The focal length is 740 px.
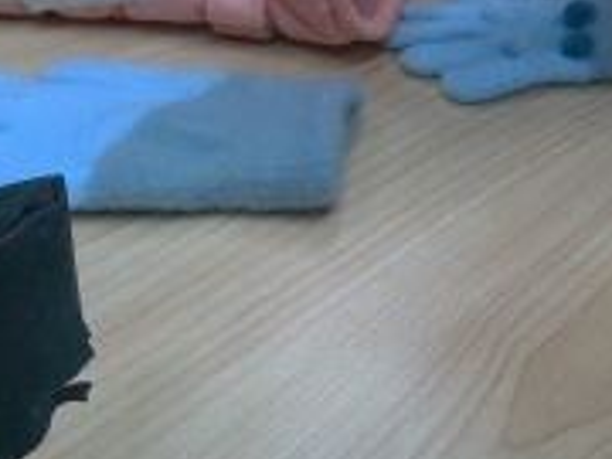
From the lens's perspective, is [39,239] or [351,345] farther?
[351,345]

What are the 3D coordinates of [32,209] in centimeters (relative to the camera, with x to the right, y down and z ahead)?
(-2.8, -0.2, 7.7)

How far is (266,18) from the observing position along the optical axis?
260 mm

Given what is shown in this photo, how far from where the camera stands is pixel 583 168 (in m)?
0.217

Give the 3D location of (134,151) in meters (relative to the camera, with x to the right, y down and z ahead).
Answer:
(-0.046, -0.021, 0.204)

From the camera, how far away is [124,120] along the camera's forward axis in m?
0.216

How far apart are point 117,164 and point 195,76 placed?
0.177 ft

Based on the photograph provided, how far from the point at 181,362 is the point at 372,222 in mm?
64

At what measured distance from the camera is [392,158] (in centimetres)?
22.1

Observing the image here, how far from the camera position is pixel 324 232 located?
0.195 m

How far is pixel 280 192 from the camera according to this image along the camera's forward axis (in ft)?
0.646

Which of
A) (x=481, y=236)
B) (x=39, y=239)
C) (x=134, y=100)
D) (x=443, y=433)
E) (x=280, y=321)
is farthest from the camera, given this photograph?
(x=134, y=100)

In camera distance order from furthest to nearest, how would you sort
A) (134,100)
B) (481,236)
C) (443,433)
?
(134,100) > (481,236) > (443,433)

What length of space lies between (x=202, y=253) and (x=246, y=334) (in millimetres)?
30

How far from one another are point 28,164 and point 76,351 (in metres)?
0.134

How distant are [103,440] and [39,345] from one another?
0.077m

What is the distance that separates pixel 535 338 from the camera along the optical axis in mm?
167

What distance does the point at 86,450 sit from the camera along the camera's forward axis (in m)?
0.147

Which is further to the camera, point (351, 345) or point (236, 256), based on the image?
point (236, 256)

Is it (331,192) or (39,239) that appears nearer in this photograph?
(39,239)

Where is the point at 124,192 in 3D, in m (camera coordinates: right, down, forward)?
(-0.047, -0.010, 0.196)

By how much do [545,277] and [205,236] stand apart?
87 millimetres

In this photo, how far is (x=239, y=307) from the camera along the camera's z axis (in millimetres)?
175
